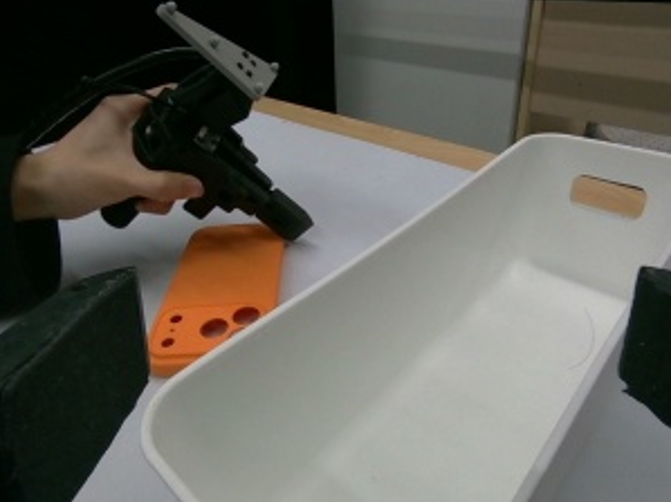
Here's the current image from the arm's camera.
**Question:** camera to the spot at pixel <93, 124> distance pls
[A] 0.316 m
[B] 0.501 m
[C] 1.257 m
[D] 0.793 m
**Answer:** [A] 0.316 m

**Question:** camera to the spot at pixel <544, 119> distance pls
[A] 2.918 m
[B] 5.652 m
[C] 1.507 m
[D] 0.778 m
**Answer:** [C] 1.507 m

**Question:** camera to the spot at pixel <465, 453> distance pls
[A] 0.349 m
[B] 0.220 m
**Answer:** [B] 0.220 m

